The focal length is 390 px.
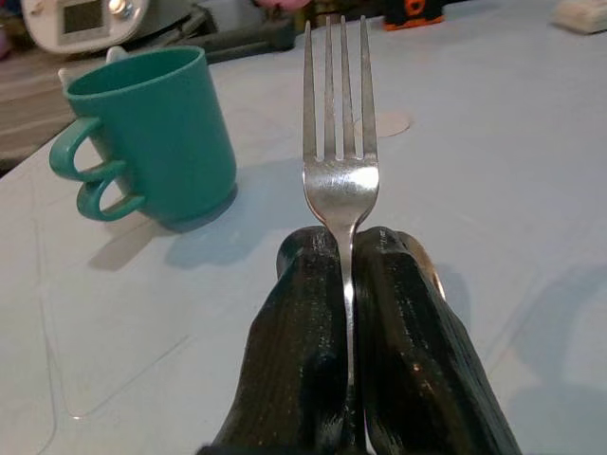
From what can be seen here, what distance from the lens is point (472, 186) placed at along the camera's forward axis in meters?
0.232

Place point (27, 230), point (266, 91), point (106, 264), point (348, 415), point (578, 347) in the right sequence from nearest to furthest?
point (348, 415)
point (578, 347)
point (106, 264)
point (27, 230)
point (266, 91)

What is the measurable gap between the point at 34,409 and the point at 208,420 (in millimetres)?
83

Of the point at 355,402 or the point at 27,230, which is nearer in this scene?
the point at 355,402

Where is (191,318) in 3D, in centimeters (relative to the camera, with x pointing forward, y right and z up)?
(19.2, -5.6, -4.7)

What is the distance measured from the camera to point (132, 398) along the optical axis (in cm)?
16.4

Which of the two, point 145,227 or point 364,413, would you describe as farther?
point 145,227

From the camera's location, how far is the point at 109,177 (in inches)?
8.12

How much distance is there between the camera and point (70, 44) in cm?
73.7

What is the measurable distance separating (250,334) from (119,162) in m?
0.175

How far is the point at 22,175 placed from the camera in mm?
371

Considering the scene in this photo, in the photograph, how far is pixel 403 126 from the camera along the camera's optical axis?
0.999ft

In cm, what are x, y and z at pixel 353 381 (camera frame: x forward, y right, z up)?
(7.5, 1.0, -3.1)

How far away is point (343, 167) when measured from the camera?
0.374 feet

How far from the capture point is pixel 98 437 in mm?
154

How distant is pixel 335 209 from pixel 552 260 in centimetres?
13.0

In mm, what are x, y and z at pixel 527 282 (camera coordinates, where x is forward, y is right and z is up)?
(172, 100, -27)

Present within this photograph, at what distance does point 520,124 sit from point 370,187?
226mm

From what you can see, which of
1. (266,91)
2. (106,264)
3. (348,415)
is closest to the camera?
(348,415)

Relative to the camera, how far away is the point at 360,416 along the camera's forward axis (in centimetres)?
7.3

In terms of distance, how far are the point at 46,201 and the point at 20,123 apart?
268 mm

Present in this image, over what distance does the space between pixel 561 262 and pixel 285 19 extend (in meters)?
0.485

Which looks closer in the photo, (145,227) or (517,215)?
(517,215)
